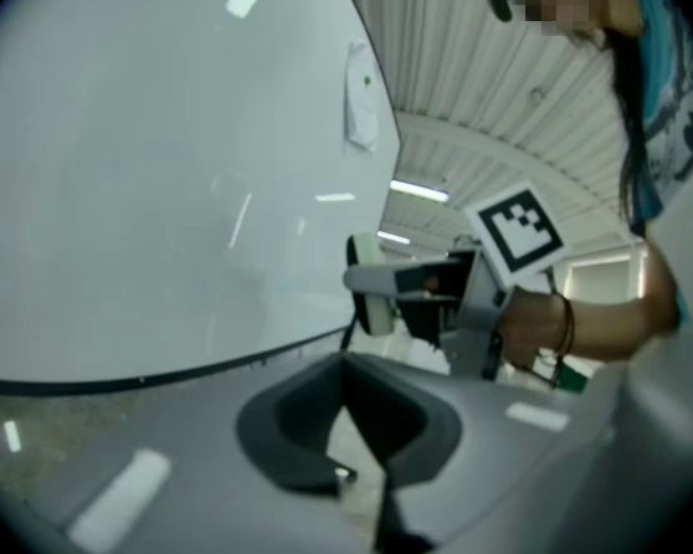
The surface at [298, 277] appears at a camera distance of 38cm.
Of the surface at [258, 252] and the surface at [484, 123], the one sitting further away is the surface at [484, 123].
By my estimate, the surface at [222, 275] is 23cm from the camera.
The camera sees the surface at [260, 96] at a depth of 17cm.
The surface at [260, 263] sits 28cm from the camera.
The photo places the surface at [370, 205] at a depth of 63cm.
